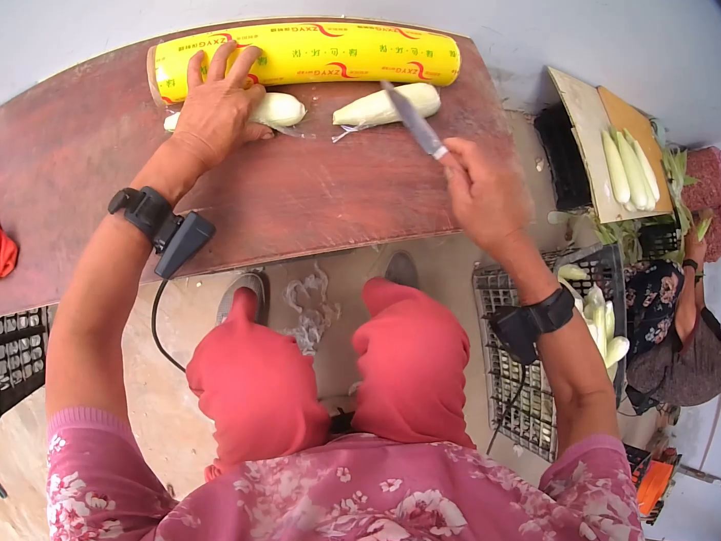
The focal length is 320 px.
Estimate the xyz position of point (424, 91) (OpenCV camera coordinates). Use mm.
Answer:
(95, -247, 382)

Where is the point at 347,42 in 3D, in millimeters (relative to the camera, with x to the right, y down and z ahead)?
(-6, -281, 316)

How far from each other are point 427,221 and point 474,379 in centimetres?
56.5

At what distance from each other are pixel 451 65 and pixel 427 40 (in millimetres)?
49

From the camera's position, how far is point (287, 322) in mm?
643

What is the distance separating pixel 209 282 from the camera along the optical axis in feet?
1.963

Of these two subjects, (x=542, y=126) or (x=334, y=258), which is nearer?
(x=334, y=258)

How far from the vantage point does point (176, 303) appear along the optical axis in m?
0.582

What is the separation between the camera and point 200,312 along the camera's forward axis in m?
0.594

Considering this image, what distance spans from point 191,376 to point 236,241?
16.6 centimetres

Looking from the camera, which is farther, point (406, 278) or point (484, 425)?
point (484, 425)

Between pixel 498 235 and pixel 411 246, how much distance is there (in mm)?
453

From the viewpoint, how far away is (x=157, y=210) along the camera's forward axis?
0.231 m

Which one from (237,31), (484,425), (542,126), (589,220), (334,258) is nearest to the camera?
(237,31)

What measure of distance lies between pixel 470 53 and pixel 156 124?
55.2 centimetres

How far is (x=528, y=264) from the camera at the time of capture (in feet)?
0.938

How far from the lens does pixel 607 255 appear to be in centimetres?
66.4

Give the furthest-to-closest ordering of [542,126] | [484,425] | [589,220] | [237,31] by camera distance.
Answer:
[589,220] → [542,126] → [484,425] → [237,31]

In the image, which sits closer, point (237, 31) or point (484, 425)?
point (237, 31)

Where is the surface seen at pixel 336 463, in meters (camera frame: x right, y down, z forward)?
(-0.017, 0.163, 0.232)

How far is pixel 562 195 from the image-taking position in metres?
0.912

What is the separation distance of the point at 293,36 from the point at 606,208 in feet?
2.437

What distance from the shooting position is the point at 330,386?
65.6 cm
